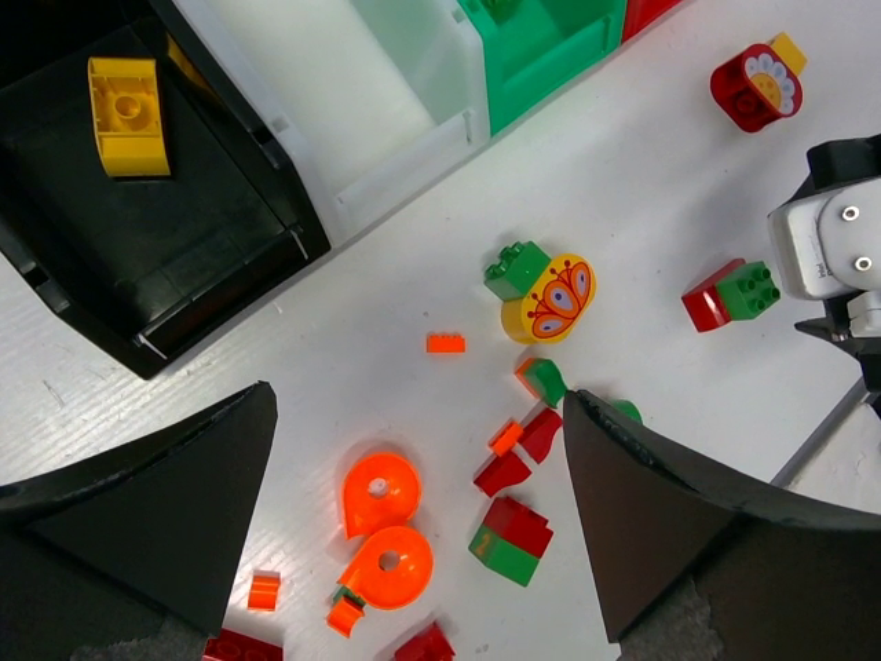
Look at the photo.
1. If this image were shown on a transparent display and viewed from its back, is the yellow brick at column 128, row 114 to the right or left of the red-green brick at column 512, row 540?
right
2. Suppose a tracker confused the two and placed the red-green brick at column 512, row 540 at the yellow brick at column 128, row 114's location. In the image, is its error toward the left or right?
left
